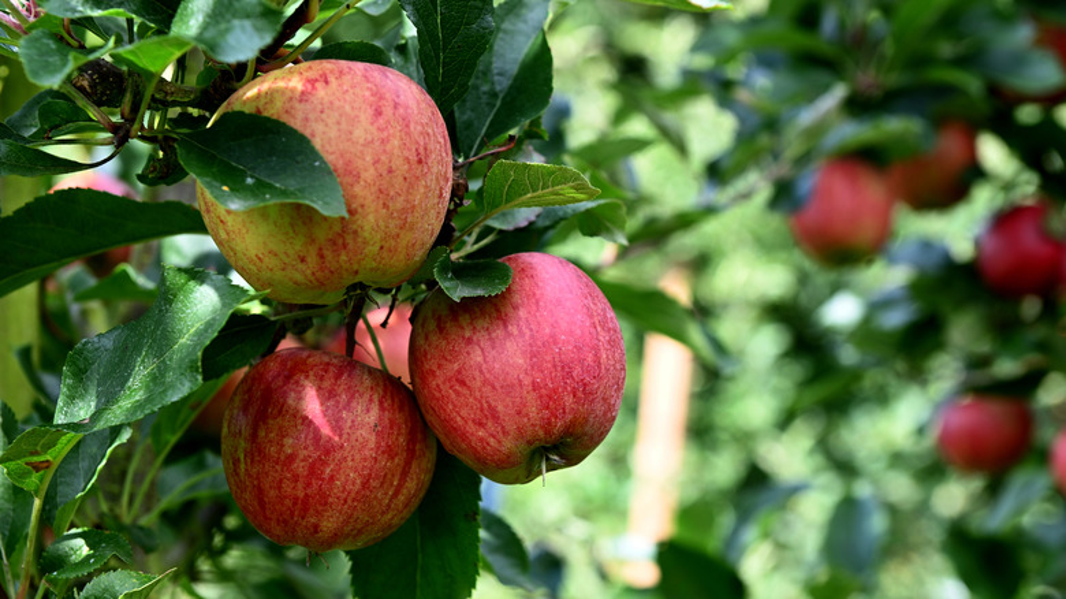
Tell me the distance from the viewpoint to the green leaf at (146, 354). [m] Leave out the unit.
0.464

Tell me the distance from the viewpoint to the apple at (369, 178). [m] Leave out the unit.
0.468

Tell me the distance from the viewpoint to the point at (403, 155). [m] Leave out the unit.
0.474

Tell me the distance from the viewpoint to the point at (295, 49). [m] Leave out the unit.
0.501

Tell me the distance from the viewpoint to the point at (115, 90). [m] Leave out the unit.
0.495

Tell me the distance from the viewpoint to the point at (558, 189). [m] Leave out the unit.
0.504

